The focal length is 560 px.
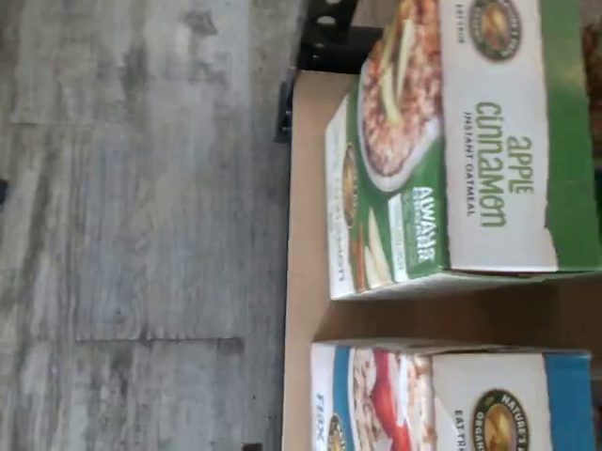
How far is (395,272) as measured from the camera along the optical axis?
0.249 m

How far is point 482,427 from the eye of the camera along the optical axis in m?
0.193

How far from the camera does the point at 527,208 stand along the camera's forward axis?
212mm

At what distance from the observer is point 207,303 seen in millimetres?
467

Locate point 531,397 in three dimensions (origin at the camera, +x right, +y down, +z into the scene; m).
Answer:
(0.077, 0.056, 0.198)

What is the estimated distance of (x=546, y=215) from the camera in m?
0.212

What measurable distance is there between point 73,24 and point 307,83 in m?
0.227

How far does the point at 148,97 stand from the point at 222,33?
8.9 cm

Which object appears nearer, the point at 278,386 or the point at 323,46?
the point at 323,46

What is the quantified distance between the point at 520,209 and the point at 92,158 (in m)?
0.376

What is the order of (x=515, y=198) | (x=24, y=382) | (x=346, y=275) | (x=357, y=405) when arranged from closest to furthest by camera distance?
1. (x=515, y=198)
2. (x=357, y=405)
3. (x=346, y=275)
4. (x=24, y=382)

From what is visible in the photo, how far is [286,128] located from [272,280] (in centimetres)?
12.7

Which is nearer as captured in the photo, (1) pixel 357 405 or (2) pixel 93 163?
(1) pixel 357 405

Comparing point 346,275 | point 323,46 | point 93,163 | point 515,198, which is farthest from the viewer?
point 93,163

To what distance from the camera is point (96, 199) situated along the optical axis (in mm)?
471

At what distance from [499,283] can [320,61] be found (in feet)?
0.798

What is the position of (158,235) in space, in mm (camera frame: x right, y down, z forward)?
(-125, 0, 472)

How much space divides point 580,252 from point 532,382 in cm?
5.2

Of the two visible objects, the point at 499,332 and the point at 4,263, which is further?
the point at 4,263

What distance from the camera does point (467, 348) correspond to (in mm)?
205

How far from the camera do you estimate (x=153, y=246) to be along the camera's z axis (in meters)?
0.470

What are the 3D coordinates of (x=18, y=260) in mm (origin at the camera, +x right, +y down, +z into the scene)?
(-232, 20, 455)

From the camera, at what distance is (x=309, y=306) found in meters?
0.397
